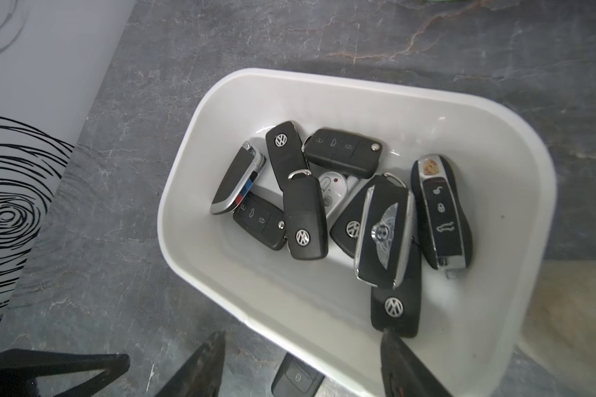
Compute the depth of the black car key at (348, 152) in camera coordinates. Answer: 19.4 cm
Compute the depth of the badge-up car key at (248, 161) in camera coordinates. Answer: 22.6 cm
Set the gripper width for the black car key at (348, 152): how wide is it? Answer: 3.3 cm
